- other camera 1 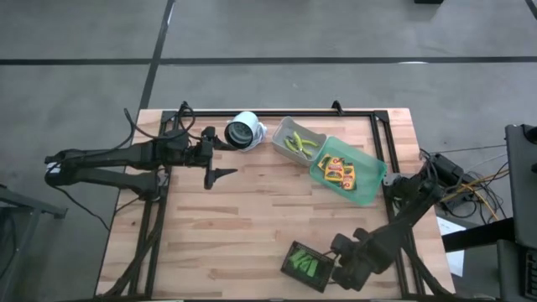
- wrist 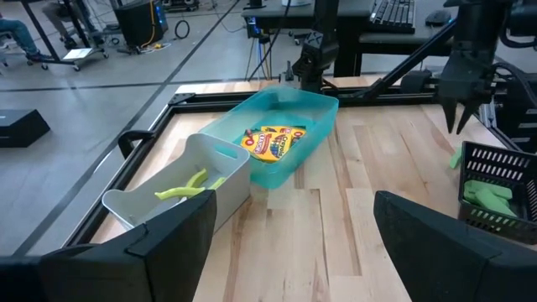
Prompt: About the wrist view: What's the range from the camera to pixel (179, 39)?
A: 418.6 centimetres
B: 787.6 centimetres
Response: A

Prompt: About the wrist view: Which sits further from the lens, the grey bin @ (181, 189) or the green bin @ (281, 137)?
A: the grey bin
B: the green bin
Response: B

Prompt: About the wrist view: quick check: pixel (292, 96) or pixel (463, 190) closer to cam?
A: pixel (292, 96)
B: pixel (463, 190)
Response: B

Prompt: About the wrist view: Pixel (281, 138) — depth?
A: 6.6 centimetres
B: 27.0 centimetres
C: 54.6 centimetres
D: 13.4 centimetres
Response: C

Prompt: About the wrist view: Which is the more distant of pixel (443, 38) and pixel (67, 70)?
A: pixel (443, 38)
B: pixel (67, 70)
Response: B

